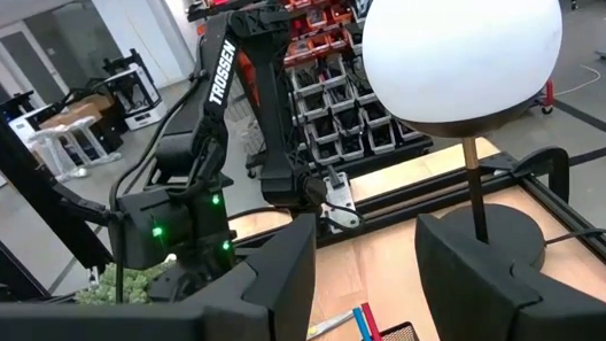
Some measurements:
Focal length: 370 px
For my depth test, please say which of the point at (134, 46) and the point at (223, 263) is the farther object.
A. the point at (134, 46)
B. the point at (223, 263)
A. the point at (134, 46)
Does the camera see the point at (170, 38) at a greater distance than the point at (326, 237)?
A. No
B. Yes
B. Yes
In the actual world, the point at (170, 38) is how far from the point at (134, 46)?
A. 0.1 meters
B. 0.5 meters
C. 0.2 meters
B. 0.5 meters
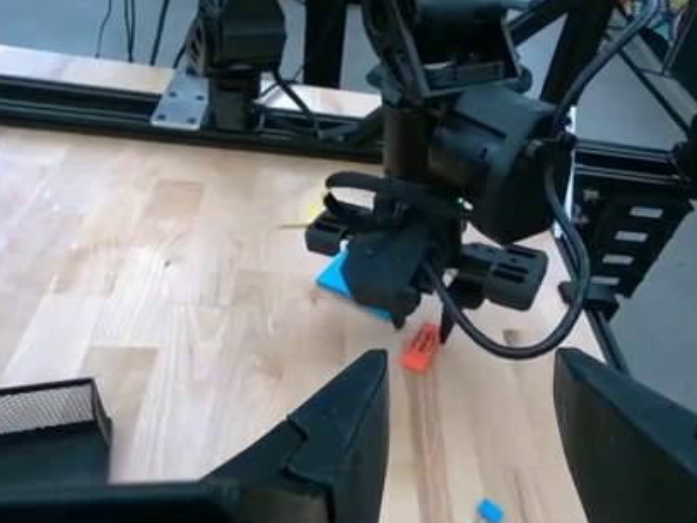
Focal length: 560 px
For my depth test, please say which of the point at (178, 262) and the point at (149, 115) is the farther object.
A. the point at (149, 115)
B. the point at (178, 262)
A. the point at (149, 115)
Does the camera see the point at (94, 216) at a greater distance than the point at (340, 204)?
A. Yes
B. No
A. Yes
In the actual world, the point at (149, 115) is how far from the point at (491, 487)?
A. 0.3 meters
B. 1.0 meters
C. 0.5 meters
C. 0.5 meters
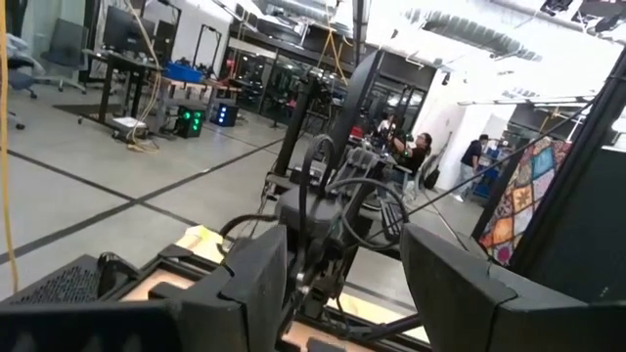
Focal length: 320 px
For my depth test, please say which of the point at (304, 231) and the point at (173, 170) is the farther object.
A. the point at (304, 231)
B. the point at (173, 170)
B. the point at (173, 170)
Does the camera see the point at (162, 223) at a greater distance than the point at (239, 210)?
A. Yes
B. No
B. No
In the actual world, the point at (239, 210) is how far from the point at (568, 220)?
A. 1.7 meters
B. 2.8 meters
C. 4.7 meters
B. 2.8 meters
